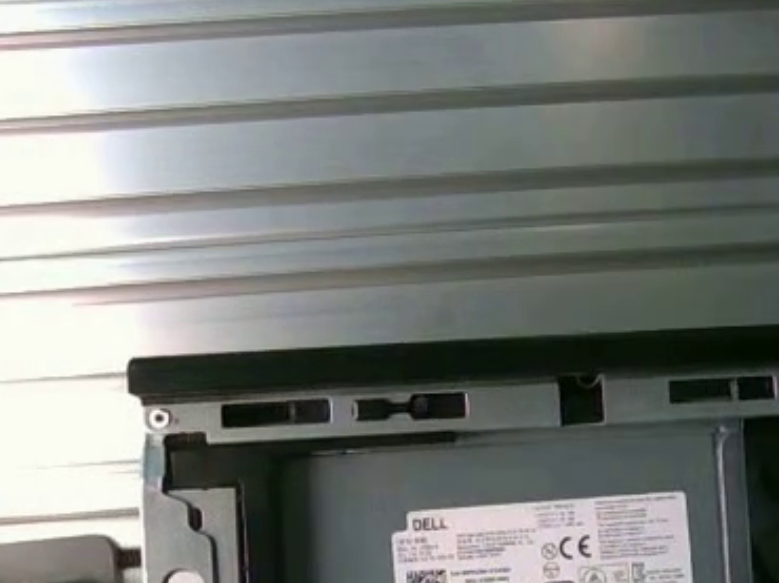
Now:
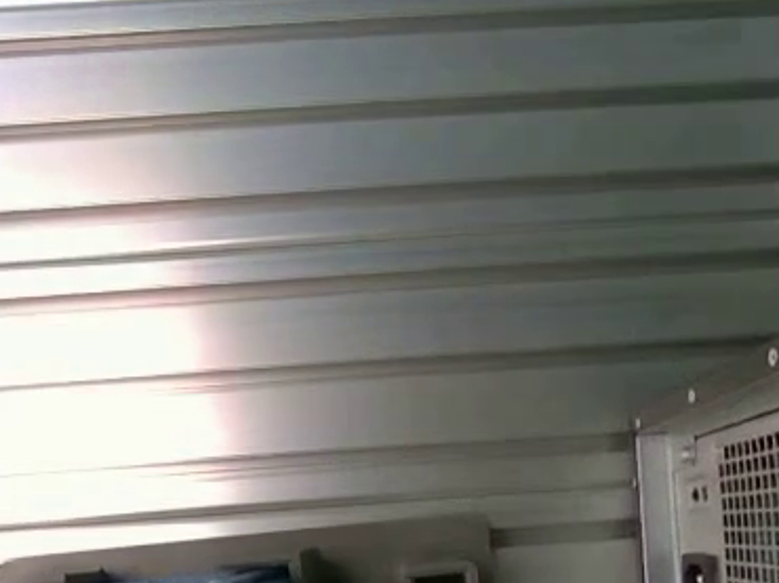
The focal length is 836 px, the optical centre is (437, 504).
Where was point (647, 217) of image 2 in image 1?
[281, 233]
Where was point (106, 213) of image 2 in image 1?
out of view
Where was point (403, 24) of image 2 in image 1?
[36, 38]
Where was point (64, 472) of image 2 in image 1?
out of view
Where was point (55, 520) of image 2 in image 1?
out of view
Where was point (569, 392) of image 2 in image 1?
hidden
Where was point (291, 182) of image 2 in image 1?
out of view
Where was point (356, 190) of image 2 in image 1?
out of view
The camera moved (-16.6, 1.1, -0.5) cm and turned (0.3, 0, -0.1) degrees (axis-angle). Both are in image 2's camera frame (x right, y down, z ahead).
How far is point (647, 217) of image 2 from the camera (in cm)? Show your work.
Same point in image 1: (281, 233)
Lens distortion: small
Without the rotation = (281, 233) rotated by (-0.3, 0, 0.1) degrees = (282, 238)
Disparity in x = 282 - 647 = -365 px
Pixels from centre = 282 - 437 = -155 px
Depth = (focal length * move right - pixels from centre * move ahead) / disparity = (836 * (-16.6) - (-155) * (-0.5)) / (-365) = (-13877.6 - 77.5) / (-365) = -13955.1 / (-365) = 38.2 cm
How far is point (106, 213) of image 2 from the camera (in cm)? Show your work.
Same point in image 1: out of view, so can't triangulate
Estimated depth ~ 37.4 cm
